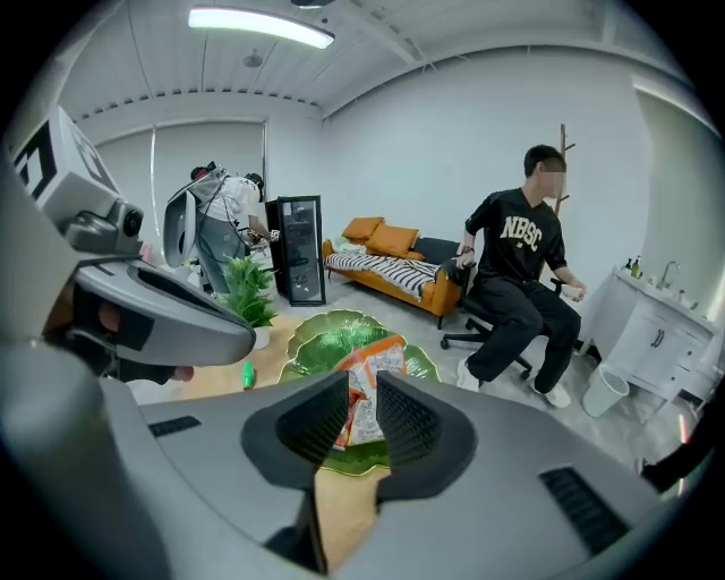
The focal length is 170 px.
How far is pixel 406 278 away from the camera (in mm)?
1426

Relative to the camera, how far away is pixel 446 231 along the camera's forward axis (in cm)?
163.5

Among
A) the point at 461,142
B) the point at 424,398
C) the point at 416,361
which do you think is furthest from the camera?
the point at 461,142

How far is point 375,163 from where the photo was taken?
1.97 metres

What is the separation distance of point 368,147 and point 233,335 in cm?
272.2

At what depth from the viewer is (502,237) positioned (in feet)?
2.30

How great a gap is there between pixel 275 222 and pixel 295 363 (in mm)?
1695

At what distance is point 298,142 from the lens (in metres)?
2.26

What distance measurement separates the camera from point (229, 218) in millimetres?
924

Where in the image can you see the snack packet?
(373, 366)

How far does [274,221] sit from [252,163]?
1670 millimetres

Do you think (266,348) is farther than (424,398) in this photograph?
Yes

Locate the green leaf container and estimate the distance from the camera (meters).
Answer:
(330, 334), 0.227 meters

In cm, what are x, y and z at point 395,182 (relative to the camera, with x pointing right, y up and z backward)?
(43.7, 130.2, -187.4)

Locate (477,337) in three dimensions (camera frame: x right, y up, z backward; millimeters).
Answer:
(827, -335, -1050)

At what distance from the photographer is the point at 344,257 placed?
6.729ft

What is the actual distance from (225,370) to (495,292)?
3.874 feet

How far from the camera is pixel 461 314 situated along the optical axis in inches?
60.42

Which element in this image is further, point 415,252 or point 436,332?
point 415,252
